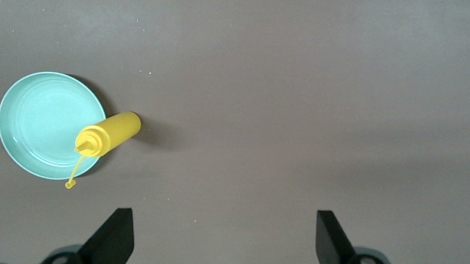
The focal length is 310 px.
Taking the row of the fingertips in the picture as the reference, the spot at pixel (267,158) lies above it.
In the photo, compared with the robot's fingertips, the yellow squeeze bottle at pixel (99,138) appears higher.
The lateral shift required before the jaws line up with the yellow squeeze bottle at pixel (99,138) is 193 millimetres left.
